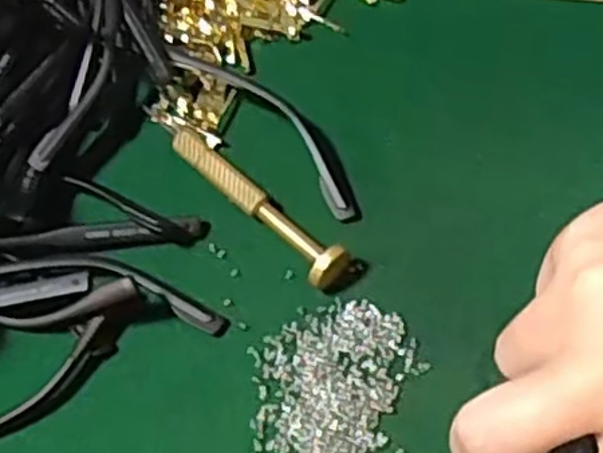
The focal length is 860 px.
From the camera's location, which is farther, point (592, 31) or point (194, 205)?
point (592, 31)

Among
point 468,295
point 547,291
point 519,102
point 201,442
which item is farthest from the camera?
point 519,102

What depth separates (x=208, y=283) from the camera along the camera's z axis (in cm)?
27.7

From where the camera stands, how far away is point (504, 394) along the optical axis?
21.0 centimetres

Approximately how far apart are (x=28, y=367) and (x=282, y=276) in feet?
0.273

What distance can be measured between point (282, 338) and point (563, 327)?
3.42 inches

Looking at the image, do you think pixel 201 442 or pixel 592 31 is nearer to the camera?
pixel 201 442

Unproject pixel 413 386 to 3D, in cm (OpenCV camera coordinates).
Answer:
(3.3, 4.8, 25.9)

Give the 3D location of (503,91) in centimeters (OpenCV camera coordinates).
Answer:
(7.4, -5.0, 32.1)

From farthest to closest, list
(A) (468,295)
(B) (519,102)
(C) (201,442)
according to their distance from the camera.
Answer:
(B) (519,102) → (A) (468,295) → (C) (201,442)

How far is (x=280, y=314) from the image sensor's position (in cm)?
27.1

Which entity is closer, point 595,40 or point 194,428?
point 194,428

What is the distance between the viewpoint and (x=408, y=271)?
281mm

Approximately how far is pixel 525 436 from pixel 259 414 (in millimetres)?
82

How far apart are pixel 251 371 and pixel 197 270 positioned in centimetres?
3.9

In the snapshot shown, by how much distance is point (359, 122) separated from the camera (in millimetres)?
311

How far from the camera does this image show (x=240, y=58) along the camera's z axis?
319 mm

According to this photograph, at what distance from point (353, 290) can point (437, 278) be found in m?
0.028

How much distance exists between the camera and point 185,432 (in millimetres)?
253

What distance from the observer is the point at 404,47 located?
1.079 ft

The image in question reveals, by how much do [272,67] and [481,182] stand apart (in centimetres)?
8.7

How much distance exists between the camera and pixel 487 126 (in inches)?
12.31

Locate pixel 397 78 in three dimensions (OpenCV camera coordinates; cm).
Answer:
(3.5, -5.5, 32.0)
